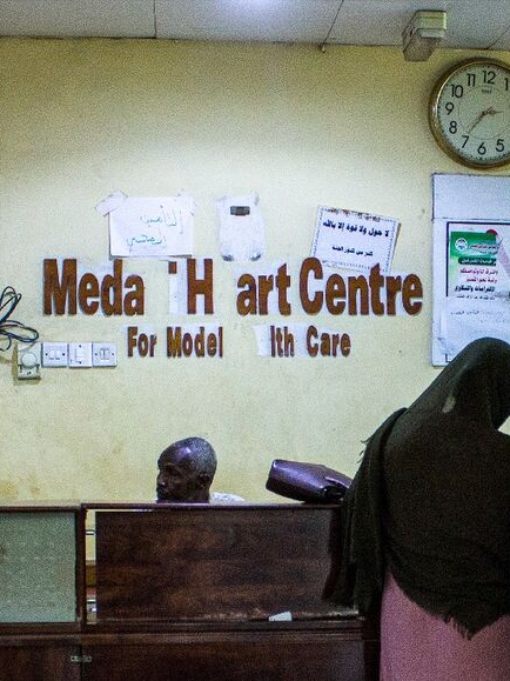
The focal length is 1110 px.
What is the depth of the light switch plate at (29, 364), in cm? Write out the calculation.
Opposite edges: (28, 343), (28, 381)
Physical size: about 16.0 cm
Size in pixels = 381 - 343 = 38 px
Distance = focal length * physical size / size in pixels = 1110 * 16.0 / 38 = 467.4 cm
